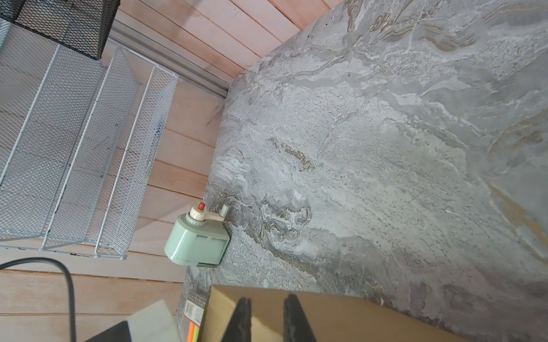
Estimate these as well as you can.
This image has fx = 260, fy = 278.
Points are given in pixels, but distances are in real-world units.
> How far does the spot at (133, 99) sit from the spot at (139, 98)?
1.3 cm
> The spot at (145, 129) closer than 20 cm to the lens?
nope
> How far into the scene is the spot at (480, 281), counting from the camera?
18.0 cm
